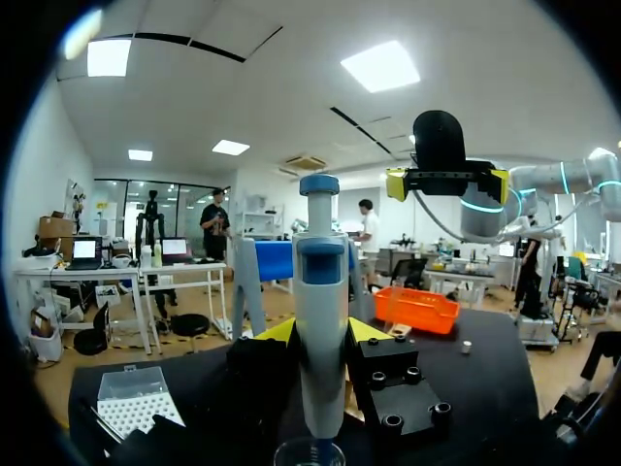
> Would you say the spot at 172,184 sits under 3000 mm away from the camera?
Nope
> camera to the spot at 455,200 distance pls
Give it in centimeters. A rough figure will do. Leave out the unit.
426
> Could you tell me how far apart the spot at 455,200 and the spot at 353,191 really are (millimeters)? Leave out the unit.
3054
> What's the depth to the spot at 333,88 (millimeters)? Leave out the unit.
1823
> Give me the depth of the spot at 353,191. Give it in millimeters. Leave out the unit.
6158
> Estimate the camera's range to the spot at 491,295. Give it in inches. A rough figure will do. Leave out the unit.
114
